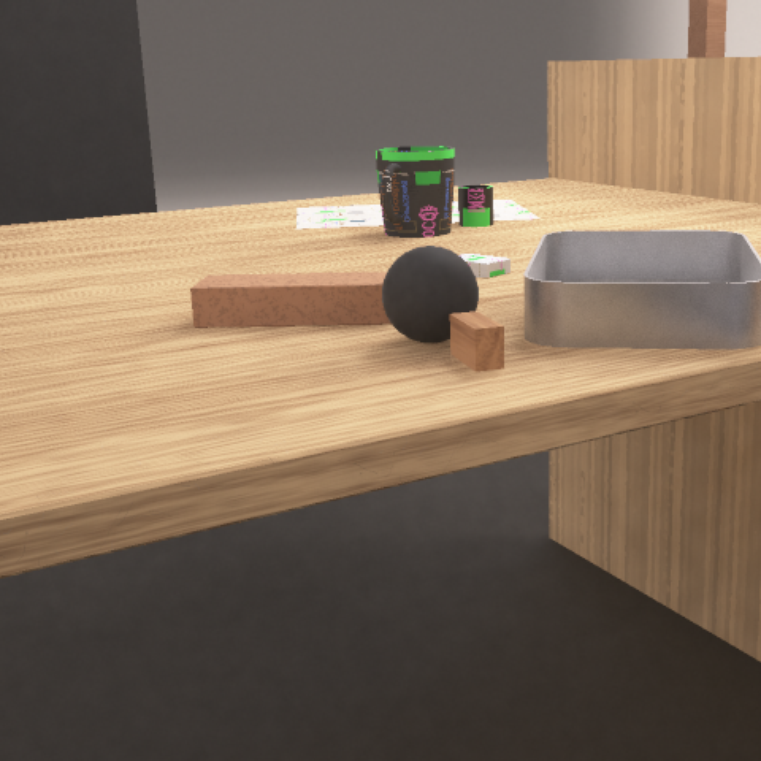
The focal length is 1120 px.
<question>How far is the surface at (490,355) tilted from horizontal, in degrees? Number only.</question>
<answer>90</answer>
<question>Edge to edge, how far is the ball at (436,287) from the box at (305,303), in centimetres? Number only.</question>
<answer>3.1</answer>
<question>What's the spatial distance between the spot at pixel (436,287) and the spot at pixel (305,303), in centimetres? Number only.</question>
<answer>13.7</answer>
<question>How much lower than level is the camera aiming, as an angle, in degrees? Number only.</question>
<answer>16</answer>
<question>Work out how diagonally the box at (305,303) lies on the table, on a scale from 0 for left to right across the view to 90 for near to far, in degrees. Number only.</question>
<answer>5</answer>
